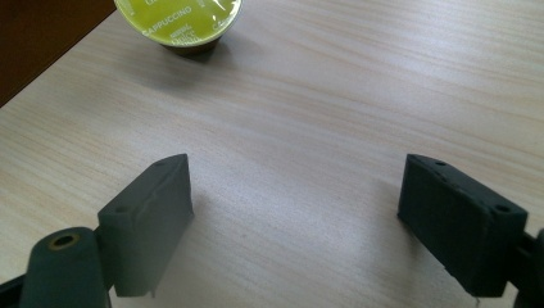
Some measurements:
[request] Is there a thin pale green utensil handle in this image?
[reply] nope
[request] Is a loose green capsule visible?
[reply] yep
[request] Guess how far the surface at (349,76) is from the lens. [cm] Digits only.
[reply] 13.9
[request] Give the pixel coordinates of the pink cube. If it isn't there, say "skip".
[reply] skip
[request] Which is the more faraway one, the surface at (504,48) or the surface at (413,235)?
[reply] surface at (504,48)
